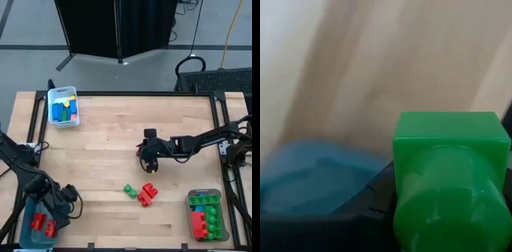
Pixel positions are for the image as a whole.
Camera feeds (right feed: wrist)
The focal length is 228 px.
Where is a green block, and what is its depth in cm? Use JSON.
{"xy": [450, 176], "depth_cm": 5.3}
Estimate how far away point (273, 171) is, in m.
0.157
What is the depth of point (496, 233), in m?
0.052
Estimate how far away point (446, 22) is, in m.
0.180
